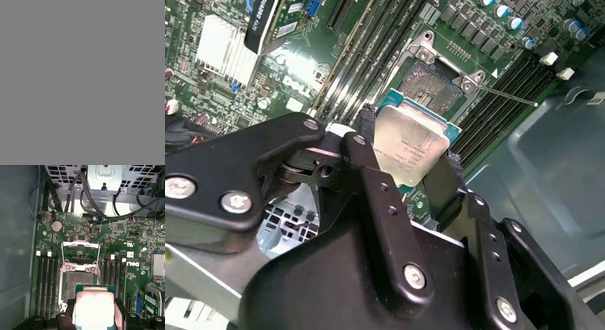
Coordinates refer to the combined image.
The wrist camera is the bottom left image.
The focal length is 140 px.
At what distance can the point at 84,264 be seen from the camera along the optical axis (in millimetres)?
254

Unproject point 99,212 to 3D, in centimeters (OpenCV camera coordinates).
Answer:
(2.9, -6.0, 23.0)

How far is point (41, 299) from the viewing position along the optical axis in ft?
0.840

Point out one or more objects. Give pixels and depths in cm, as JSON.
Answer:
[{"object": "cpu", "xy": [94, 309], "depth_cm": 14.7}, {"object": "socket", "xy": [75, 278], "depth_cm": 25.6}]

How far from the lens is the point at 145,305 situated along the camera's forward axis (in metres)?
0.224

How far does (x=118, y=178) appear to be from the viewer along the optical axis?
187mm

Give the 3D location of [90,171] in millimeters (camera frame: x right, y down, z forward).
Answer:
(11, -106, 190)

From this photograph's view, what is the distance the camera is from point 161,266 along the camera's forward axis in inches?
9.66

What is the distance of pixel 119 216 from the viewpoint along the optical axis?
0.853 ft

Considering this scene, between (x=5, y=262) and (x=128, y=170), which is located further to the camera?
(x=128, y=170)

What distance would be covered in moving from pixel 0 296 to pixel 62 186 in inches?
9.22

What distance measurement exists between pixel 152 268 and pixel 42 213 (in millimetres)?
236

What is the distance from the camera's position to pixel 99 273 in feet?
0.847

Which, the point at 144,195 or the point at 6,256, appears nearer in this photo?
the point at 6,256

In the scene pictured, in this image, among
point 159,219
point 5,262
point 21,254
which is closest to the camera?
point 5,262

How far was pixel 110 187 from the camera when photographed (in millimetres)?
187

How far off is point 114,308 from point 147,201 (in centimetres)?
23.6

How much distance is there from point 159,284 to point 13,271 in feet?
0.844
